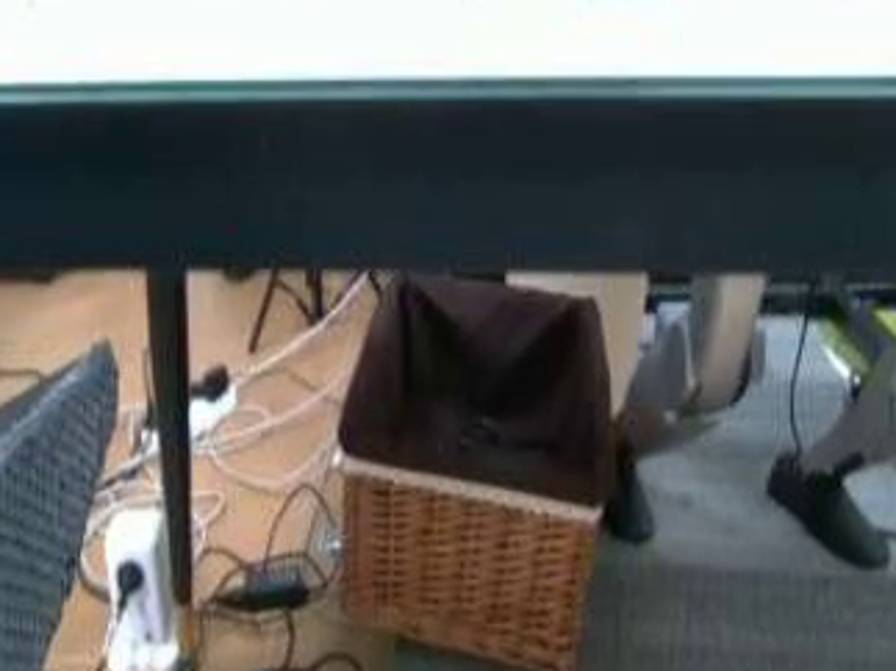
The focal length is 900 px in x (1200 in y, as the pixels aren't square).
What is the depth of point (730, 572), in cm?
123.7
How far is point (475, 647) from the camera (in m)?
1.101
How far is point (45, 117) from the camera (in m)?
0.258
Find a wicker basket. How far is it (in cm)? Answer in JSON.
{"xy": [467, 567], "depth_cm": 106.5}
